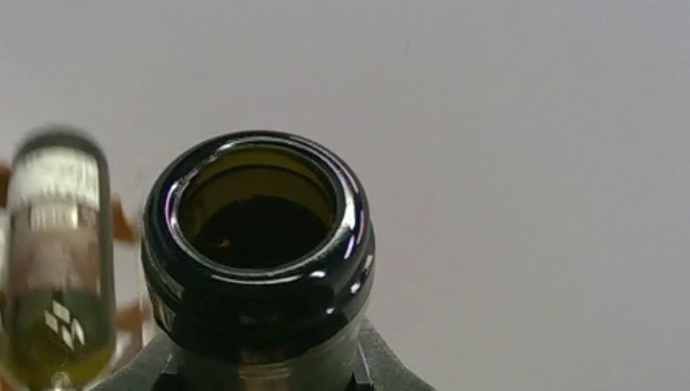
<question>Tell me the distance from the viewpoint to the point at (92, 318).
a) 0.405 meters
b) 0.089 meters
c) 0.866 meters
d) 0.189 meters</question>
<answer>a</answer>
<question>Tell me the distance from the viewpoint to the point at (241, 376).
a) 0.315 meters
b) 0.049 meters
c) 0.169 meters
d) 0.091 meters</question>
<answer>d</answer>
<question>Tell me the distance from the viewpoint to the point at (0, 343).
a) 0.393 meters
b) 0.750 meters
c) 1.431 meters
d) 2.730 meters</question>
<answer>a</answer>
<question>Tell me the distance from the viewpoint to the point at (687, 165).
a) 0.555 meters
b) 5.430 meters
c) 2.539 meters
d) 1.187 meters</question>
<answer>a</answer>
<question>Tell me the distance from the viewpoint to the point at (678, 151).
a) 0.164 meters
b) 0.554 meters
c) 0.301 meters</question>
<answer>b</answer>
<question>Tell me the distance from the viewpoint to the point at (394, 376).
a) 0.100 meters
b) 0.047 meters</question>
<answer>a</answer>
